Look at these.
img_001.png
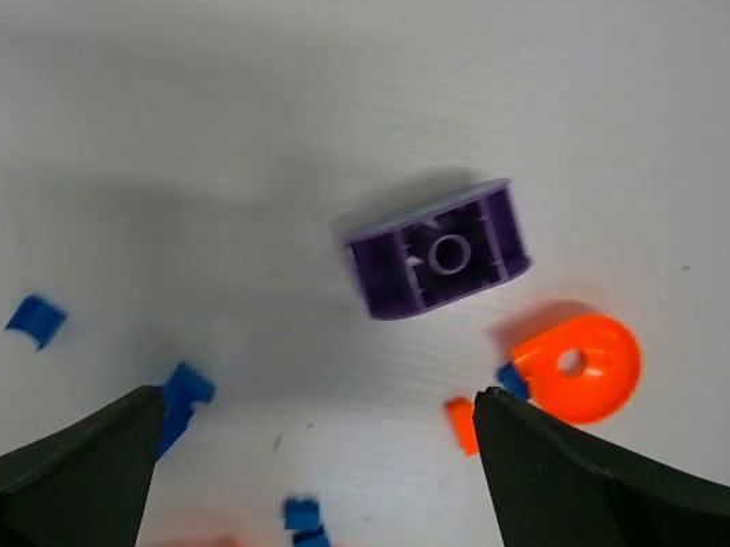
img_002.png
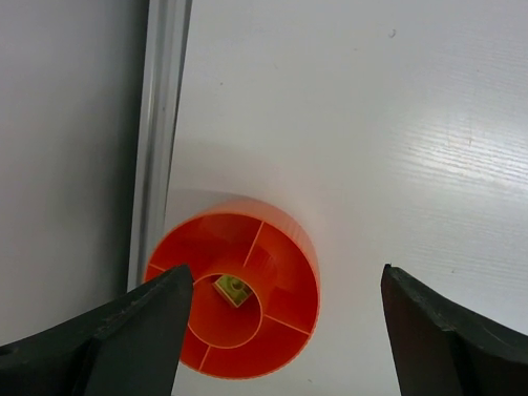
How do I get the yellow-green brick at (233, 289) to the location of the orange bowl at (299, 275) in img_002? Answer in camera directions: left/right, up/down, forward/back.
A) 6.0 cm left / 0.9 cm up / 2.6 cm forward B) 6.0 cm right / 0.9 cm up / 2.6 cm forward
B) 6.0 cm right / 0.9 cm up / 2.6 cm forward
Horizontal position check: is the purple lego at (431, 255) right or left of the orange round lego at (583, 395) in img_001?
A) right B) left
B) left
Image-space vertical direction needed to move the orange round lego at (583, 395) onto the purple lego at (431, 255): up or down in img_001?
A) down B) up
B) up
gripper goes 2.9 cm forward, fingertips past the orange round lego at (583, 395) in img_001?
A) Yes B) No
B) No
